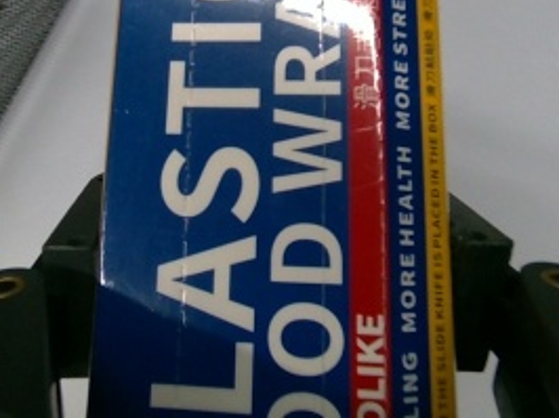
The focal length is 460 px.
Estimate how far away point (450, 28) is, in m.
0.259
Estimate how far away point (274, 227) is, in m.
0.068
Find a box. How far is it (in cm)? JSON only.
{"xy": [267, 175], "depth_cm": 7.0}
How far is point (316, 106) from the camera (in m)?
0.071
